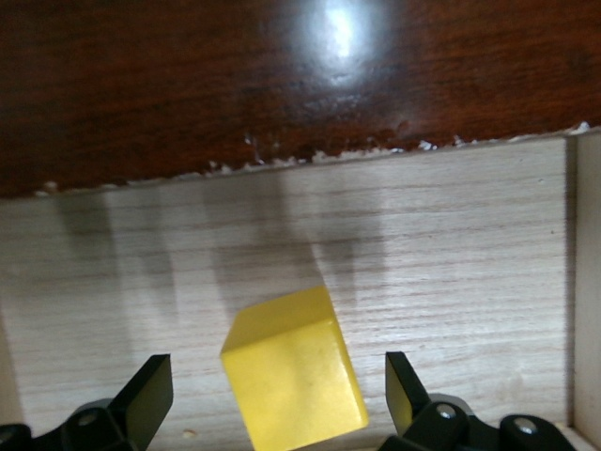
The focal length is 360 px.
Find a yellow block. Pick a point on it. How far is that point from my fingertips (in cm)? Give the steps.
Where the fingertips would meet: pixel (278, 359), depth ≈ 16.4 cm
Yellow block: pixel (285, 356), depth ≈ 14.3 cm
Ahead = object depth − fingertip depth = 14.3 − 16.4 = -2.1 cm
Right of the fingertips ≈ 0.4 cm
Down from the fingertips ≈ -0.9 cm
Total distance = √(ahead² + right² + down²) = √((-2.1)² + 0.4² + (-0.9)²) = 2.3 cm
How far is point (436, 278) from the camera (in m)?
0.191
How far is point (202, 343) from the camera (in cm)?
19.3
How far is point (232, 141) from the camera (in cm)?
9.4
